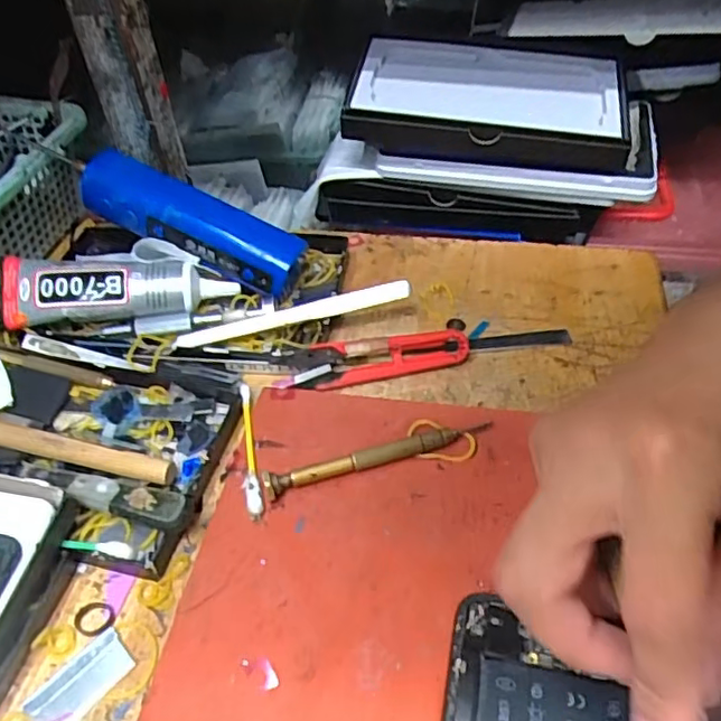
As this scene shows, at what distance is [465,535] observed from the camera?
280 mm

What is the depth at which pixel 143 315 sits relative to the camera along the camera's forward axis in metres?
0.364

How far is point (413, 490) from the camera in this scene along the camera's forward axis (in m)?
0.296

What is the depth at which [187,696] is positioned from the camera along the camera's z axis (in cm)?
24.0

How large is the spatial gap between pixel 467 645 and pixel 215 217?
0.833 ft

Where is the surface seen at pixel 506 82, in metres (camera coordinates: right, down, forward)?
(0.094, -0.178, 0.423)

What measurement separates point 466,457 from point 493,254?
15.8cm

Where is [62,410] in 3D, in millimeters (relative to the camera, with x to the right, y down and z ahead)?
(-148, 25, 328)

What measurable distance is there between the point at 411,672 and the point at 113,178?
293 millimetres

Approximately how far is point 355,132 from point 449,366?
165 mm

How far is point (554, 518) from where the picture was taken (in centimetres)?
20.3

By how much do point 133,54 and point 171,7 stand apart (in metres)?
0.459

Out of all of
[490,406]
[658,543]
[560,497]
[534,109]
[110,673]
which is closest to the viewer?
[658,543]

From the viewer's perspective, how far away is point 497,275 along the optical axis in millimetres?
398

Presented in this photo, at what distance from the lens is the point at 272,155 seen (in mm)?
673

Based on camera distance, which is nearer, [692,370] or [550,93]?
[692,370]

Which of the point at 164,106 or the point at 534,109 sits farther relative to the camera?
the point at 534,109

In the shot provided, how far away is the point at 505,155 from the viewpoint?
1.326ft

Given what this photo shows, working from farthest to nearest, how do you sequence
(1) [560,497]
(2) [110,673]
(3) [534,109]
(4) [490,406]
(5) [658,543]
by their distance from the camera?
(3) [534,109], (4) [490,406], (2) [110,673], (1) [560,497], (5) [658,543]

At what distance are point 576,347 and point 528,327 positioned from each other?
0.028 meters

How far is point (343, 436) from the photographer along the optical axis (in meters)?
0.318

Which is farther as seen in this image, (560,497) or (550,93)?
(550,93)

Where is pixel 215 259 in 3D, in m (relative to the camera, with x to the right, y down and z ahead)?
(-0.082, -0.057, 0.372)
